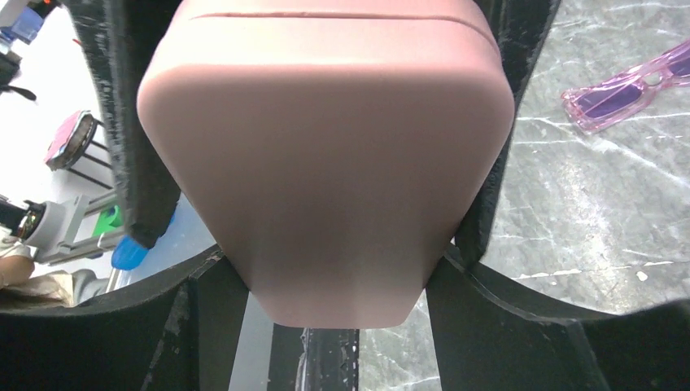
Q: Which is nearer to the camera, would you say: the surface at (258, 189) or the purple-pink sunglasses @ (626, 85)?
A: The surface at (258, 189), it seems.
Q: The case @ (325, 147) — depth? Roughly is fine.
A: 7 centimeters.
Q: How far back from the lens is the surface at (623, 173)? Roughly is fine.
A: Approximately 31 centimeters.
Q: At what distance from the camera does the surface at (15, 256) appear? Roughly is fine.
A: That's 82 centimeters.
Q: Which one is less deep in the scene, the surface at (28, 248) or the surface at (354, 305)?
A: That's the surface at (354, 305).
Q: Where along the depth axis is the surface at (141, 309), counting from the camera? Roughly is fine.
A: About 7 centimeters.
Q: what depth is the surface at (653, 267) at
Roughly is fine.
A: About 27 centimeters.
